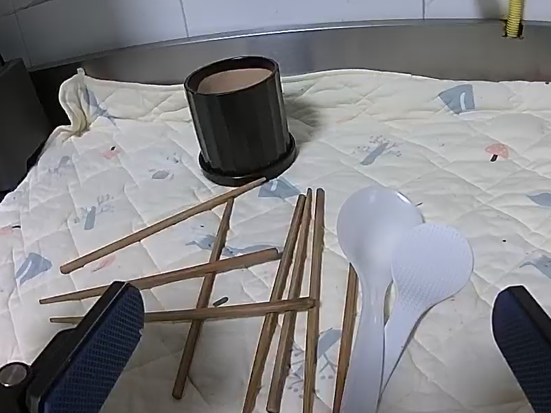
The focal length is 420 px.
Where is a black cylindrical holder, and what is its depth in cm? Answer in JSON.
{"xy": [235, 97], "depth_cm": 40.1}
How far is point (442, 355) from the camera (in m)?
0.26
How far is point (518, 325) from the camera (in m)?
0.09
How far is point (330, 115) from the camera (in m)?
0.55
